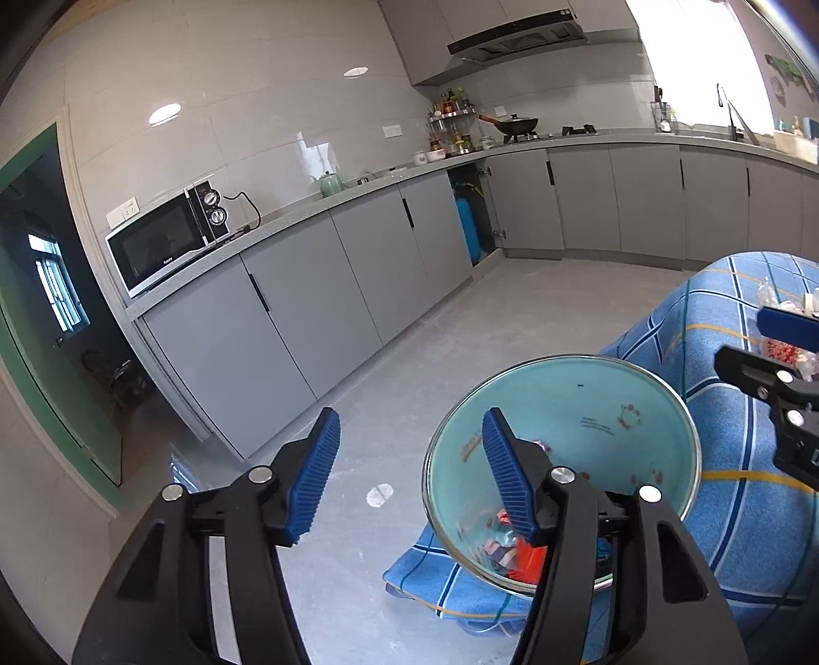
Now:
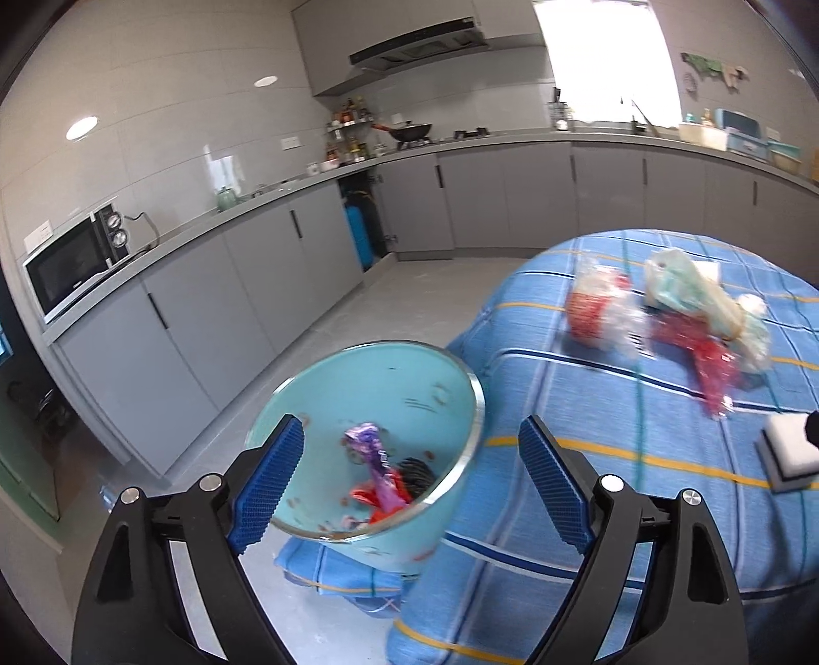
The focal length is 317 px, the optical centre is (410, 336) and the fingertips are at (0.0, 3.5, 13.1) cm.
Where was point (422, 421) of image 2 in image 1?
[590, 443]
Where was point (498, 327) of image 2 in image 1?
[696, 351]
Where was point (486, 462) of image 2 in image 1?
[701, 496]
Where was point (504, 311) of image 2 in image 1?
[696, 333]
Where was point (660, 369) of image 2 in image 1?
out of view
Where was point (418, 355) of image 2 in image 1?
[617, 374]
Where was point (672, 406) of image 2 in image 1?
out of view
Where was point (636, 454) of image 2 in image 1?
out of view
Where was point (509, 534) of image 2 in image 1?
[720, 566]
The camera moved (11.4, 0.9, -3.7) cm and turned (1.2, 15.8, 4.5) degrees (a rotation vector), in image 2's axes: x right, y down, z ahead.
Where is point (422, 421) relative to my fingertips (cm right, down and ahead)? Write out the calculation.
Match in image 1: (590, 443)
Lens distortion: too large to triangulate
Depth ≈ 38.0 cm
Right of the camera ≈ 1.5 cm
Down from the camera ≈ 10.5 cm
Offset = (right, down, depth) − fingertips = (1.5, 10.5, 38.0) − (0.0, 3.5, 13.1) = (1.5, 7.0, 24.9) cm
Would closing now pinch that exact spot? no
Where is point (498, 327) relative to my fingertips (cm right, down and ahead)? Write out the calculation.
Match in image 1: (696, 351)
Lens distortion: too large to triangulate
Depth ≈ 30.5 cm
Right of the camera ≈ 8.8 cm
Down from the camera ≈ -0.9 cm
Offset = (right, down, depth) − fingertips = (8.8, -0.9, 30.5) − (0.0, 3.5, 13.1) = (8.8, -4.4, 17.4) cm
Would closing now pinch that exact spot? no
